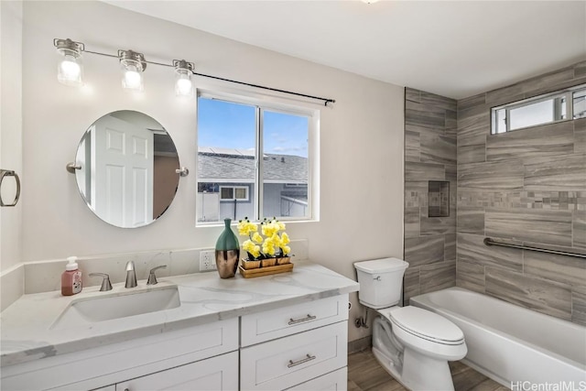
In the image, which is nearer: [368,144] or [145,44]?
[145,44]

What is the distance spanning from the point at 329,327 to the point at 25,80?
74.9 inches

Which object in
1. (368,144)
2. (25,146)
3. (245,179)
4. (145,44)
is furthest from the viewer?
(368,144)

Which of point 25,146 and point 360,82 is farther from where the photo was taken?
point 360,82

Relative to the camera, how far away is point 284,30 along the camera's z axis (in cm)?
158

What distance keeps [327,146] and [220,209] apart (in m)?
0.93

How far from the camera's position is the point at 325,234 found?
6.56ft

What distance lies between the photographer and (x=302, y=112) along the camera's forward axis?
202 centimetres

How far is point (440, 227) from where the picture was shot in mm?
2602

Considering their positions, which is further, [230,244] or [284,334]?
[230,244]

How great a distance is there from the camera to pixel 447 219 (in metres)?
2.65

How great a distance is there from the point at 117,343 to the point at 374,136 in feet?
6.96

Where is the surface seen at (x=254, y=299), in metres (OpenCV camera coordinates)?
(-0.18, 0.48, 1.19)

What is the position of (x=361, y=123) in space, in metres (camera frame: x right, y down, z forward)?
(0.57, -0.60, 2.16)

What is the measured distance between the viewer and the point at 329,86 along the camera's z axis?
2.02 metres

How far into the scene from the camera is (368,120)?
7.20 ft

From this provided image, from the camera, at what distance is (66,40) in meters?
1.19

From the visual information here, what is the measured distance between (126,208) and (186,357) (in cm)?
84

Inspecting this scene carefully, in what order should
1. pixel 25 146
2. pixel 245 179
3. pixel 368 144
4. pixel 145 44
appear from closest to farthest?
pixel 25 146 → pixel 145 44 → pixel 245 179 → pixel 368 144

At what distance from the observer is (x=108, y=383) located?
0.92m

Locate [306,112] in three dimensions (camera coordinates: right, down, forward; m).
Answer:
(0.10, -0.65, 2.03)

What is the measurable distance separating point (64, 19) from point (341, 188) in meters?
1.90

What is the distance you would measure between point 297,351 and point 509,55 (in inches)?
94.7
